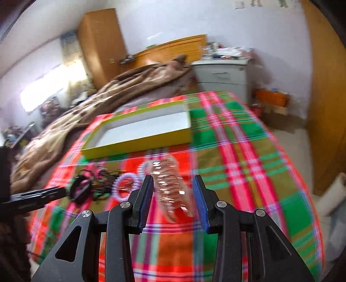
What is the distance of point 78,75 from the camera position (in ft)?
6.045

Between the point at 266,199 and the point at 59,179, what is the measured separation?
448mm

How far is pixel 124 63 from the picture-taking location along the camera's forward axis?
1802 millimetres

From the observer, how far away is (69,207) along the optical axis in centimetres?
18.5

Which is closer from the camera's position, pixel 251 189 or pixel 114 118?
pixel 251 189

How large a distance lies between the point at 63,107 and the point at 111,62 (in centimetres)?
121.8

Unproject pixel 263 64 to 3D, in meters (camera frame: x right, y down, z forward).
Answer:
(0.825, -0.733, 0.821)

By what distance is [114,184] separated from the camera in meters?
0.208

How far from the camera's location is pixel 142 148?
0.882 ft

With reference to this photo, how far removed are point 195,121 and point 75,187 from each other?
0.315 metres

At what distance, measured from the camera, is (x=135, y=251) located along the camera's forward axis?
4.76 inches

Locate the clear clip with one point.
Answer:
(171, 186)

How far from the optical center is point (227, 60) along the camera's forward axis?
27.69 inches

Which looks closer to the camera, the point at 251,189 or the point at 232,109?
the point at 251,189

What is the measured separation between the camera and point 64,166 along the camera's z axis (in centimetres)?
30.0

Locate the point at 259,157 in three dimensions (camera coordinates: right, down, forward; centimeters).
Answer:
(14.6, 2.0, 18.7)

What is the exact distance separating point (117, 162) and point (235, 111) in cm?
30.5

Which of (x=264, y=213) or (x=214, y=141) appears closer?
(x=264, y=213)
